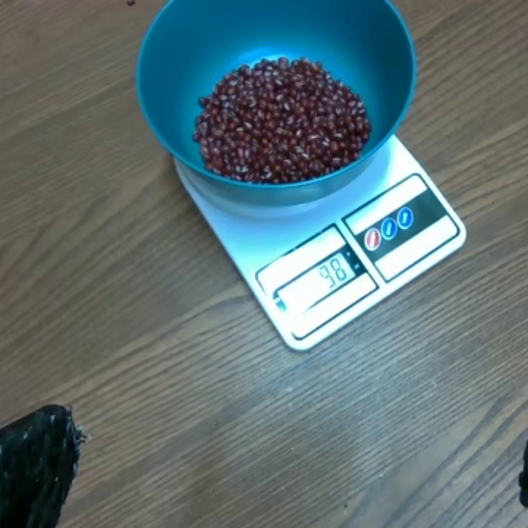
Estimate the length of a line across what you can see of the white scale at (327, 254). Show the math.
Physical size ≈ 15.0 cm
Edges: (234, 260), (404, 147)
Size in pixels = sqrt((404 - 234)^2 + (260 - 147)^2) = 204 px
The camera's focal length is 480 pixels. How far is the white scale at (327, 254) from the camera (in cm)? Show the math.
Depth = focal length * physical size / size in pixels = 480 * 15.0 / 204 = 35.3 cm
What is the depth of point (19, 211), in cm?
36.9
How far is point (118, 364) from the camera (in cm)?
33.1
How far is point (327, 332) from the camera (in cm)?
32.1
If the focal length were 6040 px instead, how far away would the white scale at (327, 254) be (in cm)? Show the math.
Depth = focal length * physical size / size in pixels = 6040 * 15.0 / 204 = 444.1 cm
